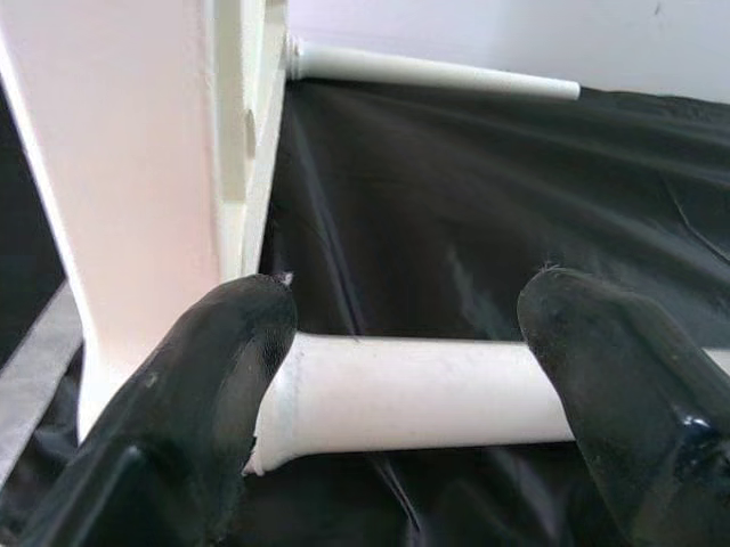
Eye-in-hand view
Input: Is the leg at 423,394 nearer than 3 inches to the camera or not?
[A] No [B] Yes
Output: A
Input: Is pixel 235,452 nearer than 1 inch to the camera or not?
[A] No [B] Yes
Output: A
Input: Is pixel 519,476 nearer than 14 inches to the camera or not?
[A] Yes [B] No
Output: A
